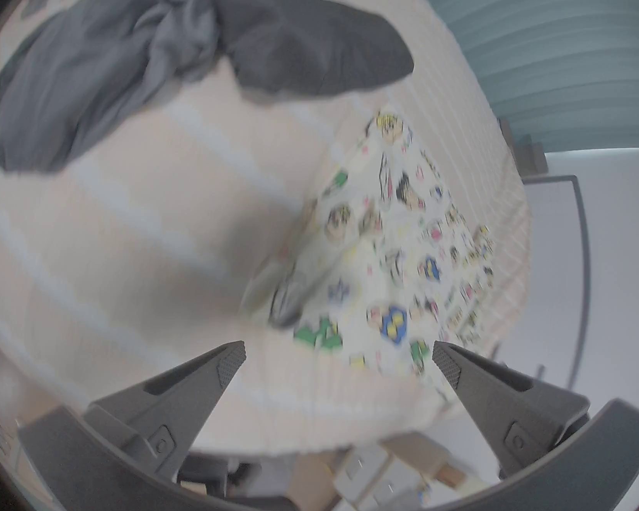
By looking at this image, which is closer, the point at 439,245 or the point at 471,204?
the point at 439,245

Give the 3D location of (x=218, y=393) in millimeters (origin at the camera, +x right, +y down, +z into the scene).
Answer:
(-45, 60, 72)

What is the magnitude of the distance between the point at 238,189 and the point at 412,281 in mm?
231

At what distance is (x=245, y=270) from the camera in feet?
0.49

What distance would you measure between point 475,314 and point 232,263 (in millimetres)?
534

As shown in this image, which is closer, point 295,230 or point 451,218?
point 295,230

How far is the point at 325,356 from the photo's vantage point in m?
0.19

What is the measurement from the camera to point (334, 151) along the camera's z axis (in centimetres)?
18.6

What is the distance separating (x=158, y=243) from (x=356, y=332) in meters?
0.19

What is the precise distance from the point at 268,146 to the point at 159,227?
4.11 inches

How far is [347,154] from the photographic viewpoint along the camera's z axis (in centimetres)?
19.3

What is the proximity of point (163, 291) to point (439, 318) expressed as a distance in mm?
380

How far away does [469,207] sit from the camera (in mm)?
380

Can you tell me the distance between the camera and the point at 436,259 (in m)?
0.29

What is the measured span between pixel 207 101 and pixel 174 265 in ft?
0.42

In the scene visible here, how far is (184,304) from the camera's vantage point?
127 millimetres

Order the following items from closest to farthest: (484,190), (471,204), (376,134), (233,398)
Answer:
1. (233,398)
2. (376,134)
3. (471,204)
4. (484,190)

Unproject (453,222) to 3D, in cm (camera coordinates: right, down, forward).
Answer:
(25.2, -6.1, 32.5)

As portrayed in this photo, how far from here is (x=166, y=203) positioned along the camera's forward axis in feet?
0.39

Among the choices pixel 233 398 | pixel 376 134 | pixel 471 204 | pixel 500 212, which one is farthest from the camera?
pixel 500 212

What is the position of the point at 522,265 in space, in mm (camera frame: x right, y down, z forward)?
(759, 46, 533)

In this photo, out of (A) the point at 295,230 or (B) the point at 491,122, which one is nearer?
(A) the point at 295,230

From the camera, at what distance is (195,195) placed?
12.8 cm
